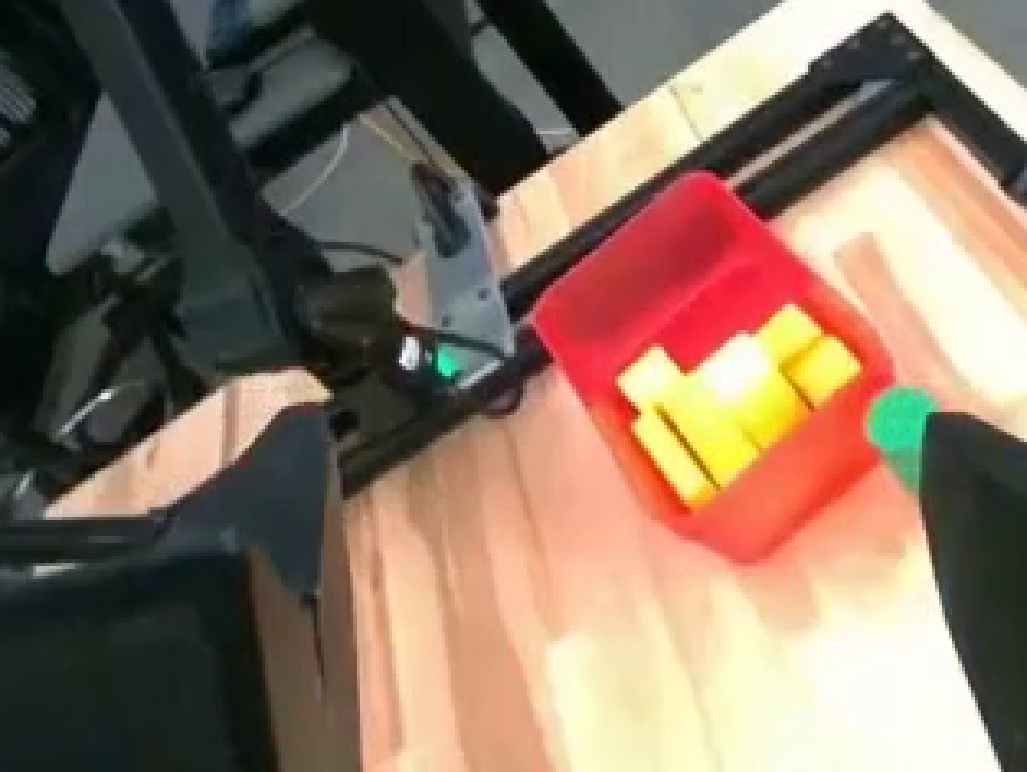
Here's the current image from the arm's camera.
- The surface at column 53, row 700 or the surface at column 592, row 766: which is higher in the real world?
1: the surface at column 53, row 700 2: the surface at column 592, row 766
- 1
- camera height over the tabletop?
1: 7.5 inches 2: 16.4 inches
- 2
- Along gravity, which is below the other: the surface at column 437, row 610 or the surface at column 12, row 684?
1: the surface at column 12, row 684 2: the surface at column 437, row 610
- 2
